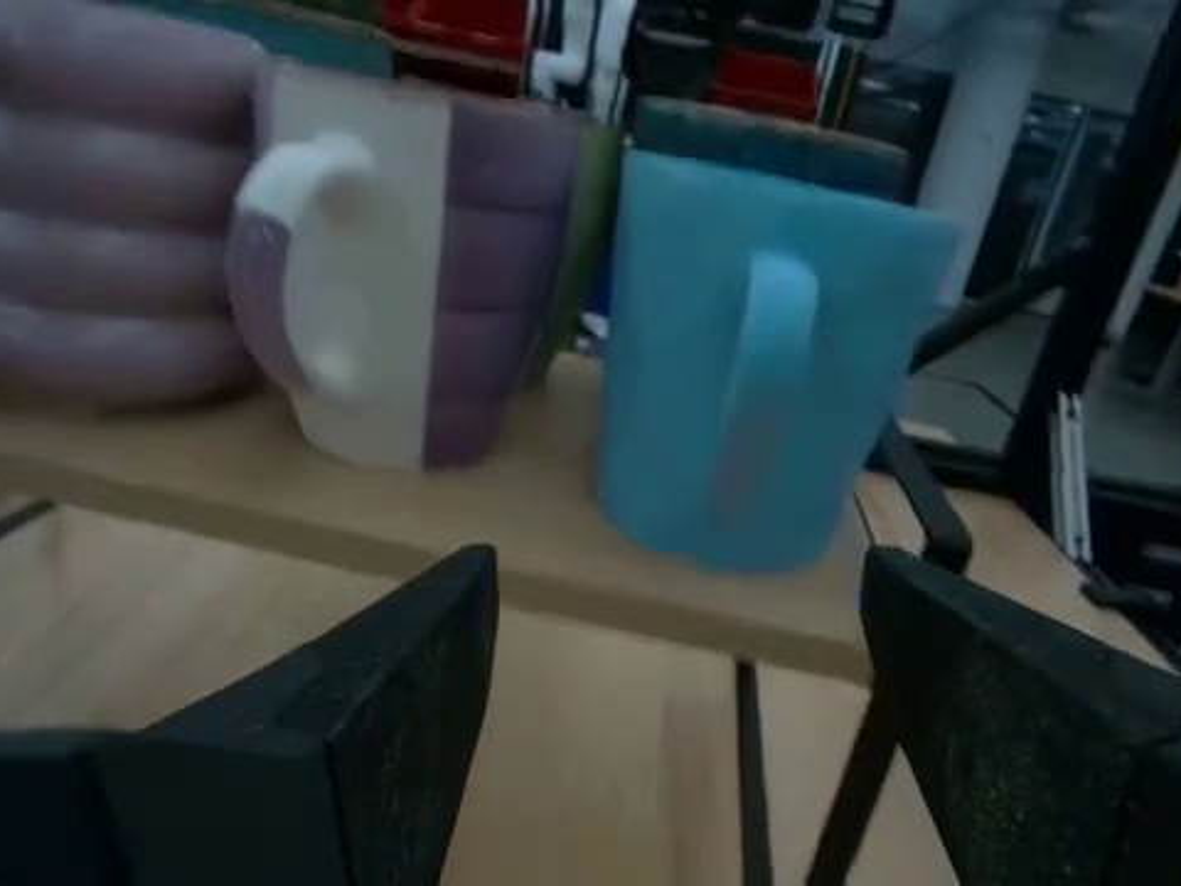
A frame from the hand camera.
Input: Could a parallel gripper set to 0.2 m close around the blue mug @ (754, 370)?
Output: yep
